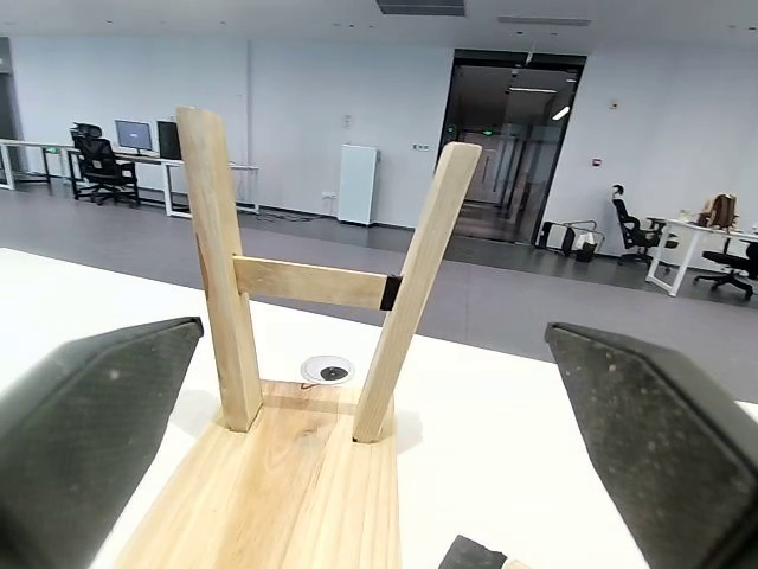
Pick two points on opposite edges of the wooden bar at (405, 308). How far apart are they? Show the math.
Real size ≈ 21.9 cm
Endpoints: (359, 441), (464, 143)
Apparent size = √((464 − 359)² + (441 − 143)²) = 316 px
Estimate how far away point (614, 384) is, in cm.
7.0
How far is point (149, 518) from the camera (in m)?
0.195
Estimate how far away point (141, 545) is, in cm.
18.2
